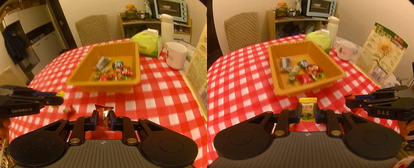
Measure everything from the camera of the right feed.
The vector from the red foil candy at 349,97 to the green tissue pack at 319,40 has a length of 34.6cm.
Of the white bottle at 332,28 and the quilted chair at 241,29, the camera is closer to the white bottle.
The yellow wrapped candy at 307,109 appears at a camera distance of 13.8cm.
From the camera's viewpoint, the farther of the white mug at 345,51 and the red foil candy at 349,97 is the white mug.
The range from the camera to the upright sunflower-print snack bag at 380,54 is 33.4cm.
The picture puts the toaster oven at 319,7 at a depth of 98.5cm.
The estimated depth of the green tissue pack at 319,40 from the camera is 44.7cm.
A string stretched from the yellow wrapped candy at 307,109 to the white bottle at 332,28 would measure 52.6cm.
